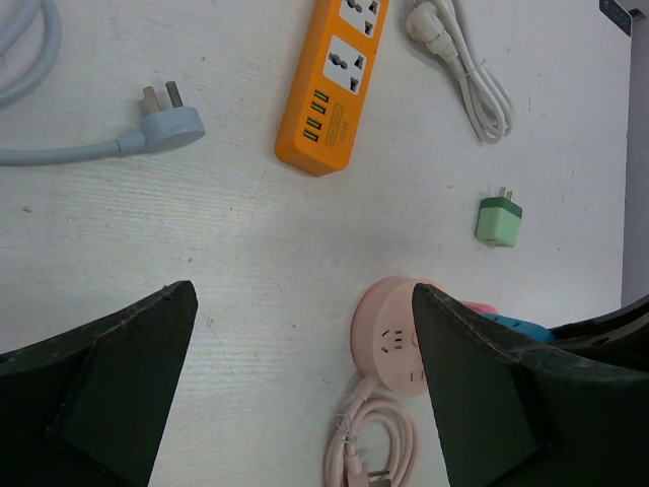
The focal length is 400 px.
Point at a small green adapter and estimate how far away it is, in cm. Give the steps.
Location: (499, 220)
Endpoints: (494, 245), (504, 195)
Size in pixels = √((504 − 494)² + (245 − 195)²) = 51 px
Physical size ≈ 5.4 cm
Depth = focal length × physical size ÷ size in pixels = 400 × 5.4 ÷ 51 = 42.4 cm
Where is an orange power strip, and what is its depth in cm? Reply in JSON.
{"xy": [330, 101], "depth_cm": 29.1}
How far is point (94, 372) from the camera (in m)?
0.085
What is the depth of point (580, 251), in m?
0.548
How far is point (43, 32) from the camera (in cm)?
22.4
